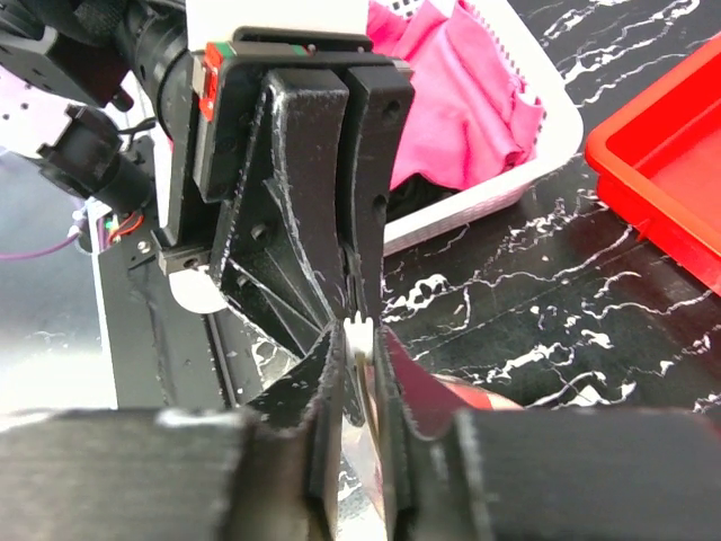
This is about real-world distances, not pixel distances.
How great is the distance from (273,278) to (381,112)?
7.3 cm

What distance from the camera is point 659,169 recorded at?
1.274 feet

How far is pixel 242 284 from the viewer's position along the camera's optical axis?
181mm

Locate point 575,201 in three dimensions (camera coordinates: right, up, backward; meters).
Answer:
(0.193, 0.068, -0.402)

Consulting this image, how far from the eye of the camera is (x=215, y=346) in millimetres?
460

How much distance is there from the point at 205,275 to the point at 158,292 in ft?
0.48

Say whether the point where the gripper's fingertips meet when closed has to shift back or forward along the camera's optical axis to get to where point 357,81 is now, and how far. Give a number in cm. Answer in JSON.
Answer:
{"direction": "back", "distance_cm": 2.2}

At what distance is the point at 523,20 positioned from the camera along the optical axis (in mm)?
498

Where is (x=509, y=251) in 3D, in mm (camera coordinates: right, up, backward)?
(132, 21, -402)

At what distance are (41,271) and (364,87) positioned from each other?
2.049ft

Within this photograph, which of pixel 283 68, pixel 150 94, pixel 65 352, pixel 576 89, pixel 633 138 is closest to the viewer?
pixel 283 68

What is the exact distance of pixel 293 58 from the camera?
119 millimetres

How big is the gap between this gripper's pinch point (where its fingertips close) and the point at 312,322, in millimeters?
22

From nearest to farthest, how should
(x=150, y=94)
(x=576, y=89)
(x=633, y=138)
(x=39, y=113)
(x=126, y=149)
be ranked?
1. (x=150, y=94)
2. (x=633, y=138)
3. (x=39, y=113)
4. (x=576, y=89)
5. (x=126, y=149)

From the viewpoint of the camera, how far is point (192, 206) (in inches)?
6.28

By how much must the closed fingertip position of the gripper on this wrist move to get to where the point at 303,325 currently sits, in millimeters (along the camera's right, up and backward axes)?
(-21, 1, -17)

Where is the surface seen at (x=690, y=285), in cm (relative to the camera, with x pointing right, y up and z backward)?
(26.0, -0.8, -34.9)

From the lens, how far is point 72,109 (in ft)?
1.41

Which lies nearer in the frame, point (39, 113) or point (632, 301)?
point (632, 301)

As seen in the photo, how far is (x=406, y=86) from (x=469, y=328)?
28.5 centimetres

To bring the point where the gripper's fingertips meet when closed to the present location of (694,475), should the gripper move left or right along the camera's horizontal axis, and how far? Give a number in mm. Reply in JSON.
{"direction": "right", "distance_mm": 25}

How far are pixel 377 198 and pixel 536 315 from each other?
27.1 centimetres

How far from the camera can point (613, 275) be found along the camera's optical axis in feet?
1.21

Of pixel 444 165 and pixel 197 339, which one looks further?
pixel 197 339

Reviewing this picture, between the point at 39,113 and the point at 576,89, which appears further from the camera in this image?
the point at 576,89

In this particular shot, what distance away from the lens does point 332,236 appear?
0.473 ft

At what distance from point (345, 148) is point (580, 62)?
17.07 inches
